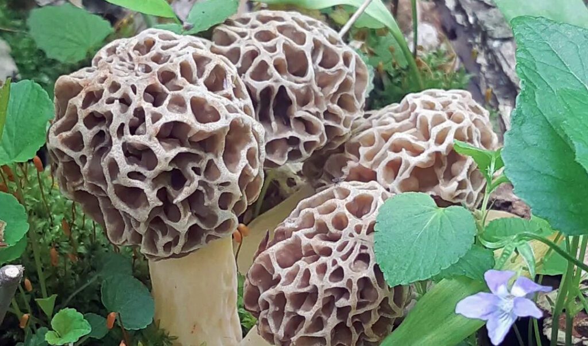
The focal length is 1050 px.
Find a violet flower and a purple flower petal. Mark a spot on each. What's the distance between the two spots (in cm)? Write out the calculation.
Violet flower: at (502, 303), depth ≈ 22.0 cm
Purple flower petal: at (478, 305), depth ≈ 22.1 cm
Gap in the image plane ≈ 0.5 cm
Depth gap = 22.1 - 22.0 = 0.1 cm
Total distance = √(gap in the image plane² + depth gap²) = √(0.5² + 0.1²) = 0.5 cm
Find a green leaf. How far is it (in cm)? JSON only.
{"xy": [420, 238], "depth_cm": 25.2}
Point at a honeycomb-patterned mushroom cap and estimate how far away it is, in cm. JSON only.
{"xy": [158, 142], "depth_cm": 27.3}
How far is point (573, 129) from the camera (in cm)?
22.9
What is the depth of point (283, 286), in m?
0.291
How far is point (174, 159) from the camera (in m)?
0.280
